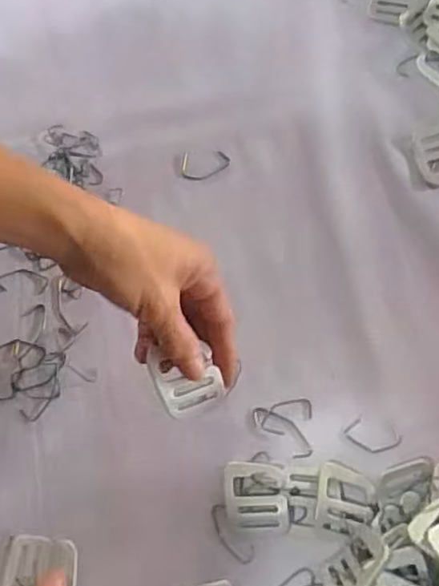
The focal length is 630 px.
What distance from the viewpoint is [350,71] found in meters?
0.512

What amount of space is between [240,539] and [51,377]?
165mm

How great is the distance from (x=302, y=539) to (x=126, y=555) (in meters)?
0.112

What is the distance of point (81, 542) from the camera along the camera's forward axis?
1.331 feet

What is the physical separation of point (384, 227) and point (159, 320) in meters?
0.209

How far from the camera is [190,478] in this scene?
0.417 metres

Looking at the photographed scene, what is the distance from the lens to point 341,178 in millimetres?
484

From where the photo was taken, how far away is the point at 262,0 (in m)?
0.532

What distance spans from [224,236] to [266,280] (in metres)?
0.045

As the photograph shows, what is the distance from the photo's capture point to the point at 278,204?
0.478m

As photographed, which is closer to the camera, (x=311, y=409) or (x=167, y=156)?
(x=311, y=409)

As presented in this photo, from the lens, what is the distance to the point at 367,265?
0.465m

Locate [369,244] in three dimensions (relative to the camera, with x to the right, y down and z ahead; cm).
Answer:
(11.0, -3.6, 46.9)

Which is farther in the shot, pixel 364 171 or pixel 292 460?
pixel 364 171

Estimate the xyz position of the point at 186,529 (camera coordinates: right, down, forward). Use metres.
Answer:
(-0.021, 0.152, 0.408)

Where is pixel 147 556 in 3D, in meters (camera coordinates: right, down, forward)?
(-0.046, 0.167, 0.403)

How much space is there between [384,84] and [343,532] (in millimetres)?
339

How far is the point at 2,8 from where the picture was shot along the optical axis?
1.703ft

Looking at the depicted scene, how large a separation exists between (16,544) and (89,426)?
84mm

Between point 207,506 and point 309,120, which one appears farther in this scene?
point 309,120

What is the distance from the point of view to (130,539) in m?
0.407
